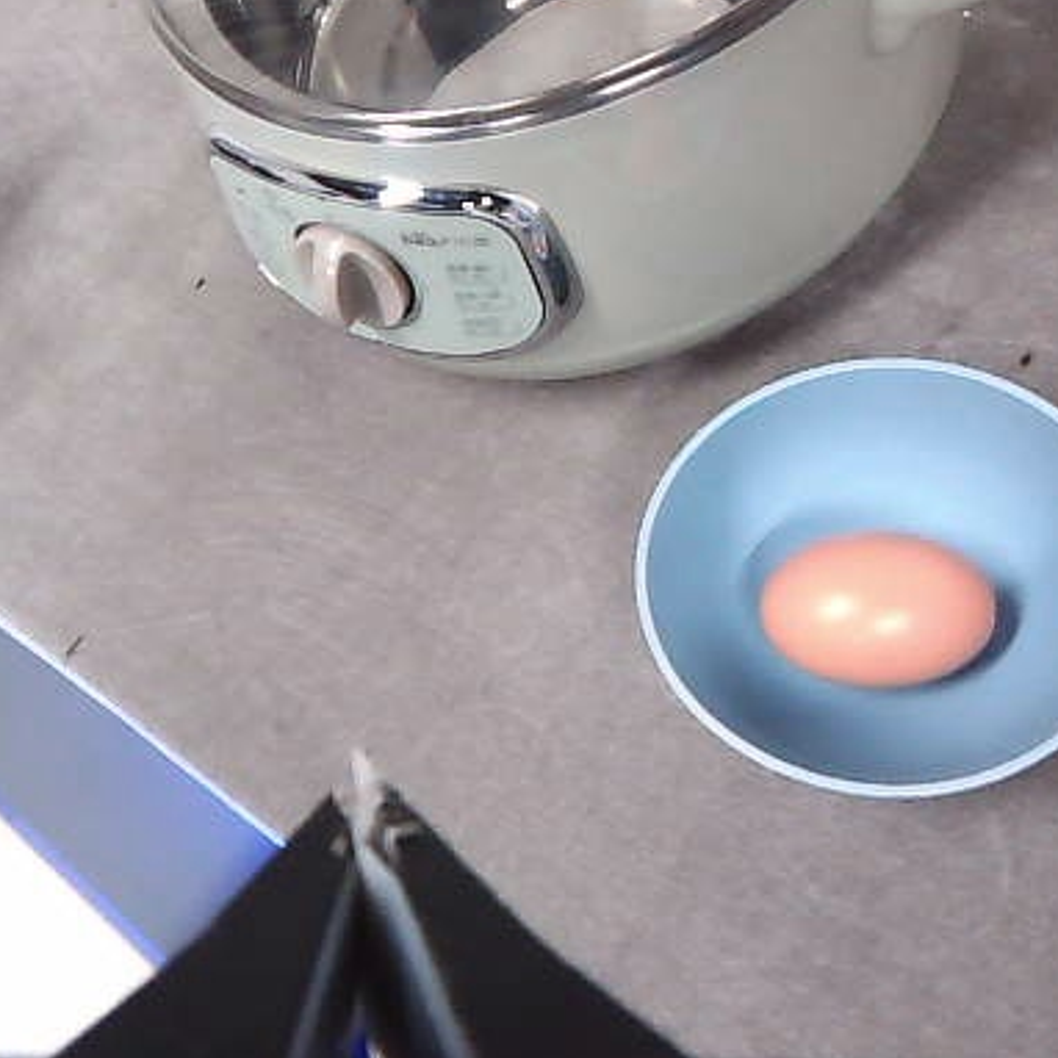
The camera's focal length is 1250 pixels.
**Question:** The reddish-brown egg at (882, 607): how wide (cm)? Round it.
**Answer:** 4 centimetres

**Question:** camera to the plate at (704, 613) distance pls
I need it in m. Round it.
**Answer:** 0.36 metres

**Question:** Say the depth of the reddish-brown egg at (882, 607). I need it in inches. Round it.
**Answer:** 13 inches

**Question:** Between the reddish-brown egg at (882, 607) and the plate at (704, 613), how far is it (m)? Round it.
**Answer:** 0.05 metres

